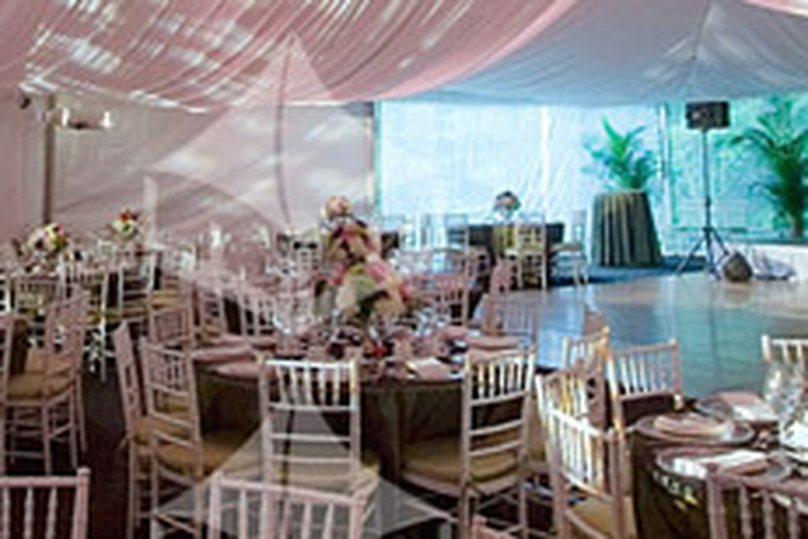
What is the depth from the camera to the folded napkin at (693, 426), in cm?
388.3
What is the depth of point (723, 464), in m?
3.457
